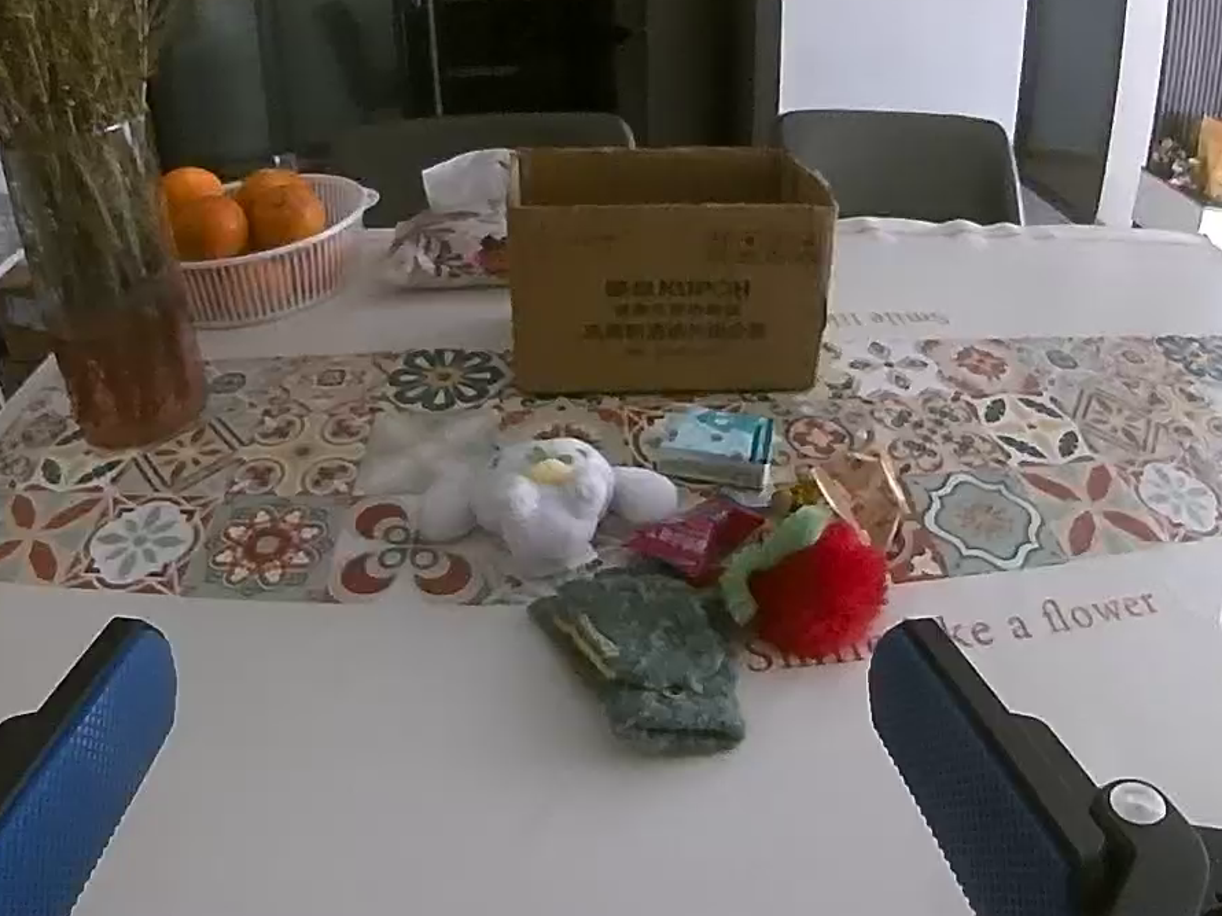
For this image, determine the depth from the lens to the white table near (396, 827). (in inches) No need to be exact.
14 inches
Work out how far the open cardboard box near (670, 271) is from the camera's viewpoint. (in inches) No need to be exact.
22 inches
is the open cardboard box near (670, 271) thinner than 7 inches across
no
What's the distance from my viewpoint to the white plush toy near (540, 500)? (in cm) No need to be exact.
49 centimeters
